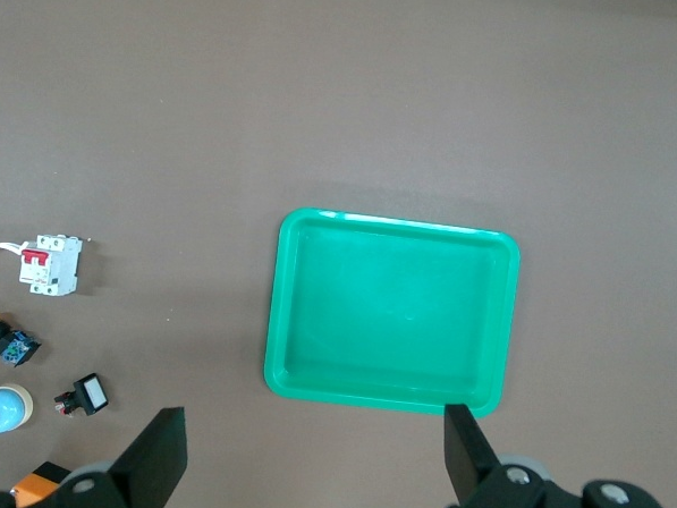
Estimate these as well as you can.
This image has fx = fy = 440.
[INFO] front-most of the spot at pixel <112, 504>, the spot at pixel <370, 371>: the spot at pixel <112, 504>
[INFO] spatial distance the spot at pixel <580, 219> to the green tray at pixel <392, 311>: 29.9 cm
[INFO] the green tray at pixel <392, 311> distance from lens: 62.8 cm
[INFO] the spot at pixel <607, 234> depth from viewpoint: 62.3 cm
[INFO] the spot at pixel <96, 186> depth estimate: 61.9 cm
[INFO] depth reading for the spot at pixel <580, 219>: 62.2 cm
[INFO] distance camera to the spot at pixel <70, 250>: 59.9 cm
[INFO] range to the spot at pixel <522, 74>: 61.3 cm
